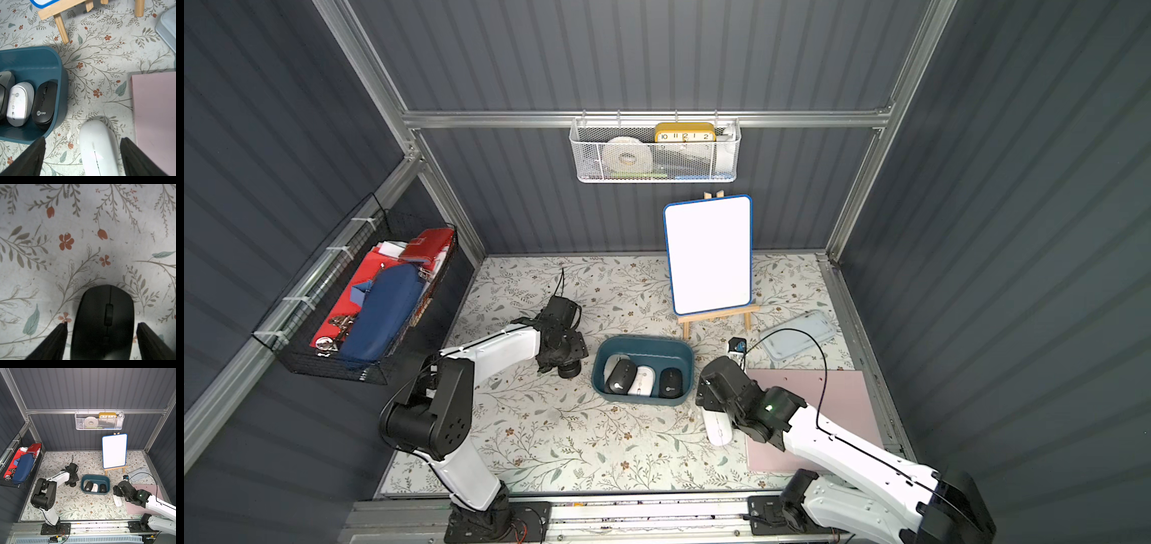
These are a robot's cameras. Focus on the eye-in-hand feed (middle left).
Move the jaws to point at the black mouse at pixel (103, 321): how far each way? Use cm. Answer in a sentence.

Shift it 0.2 cm to the right and 1.2 cm up.

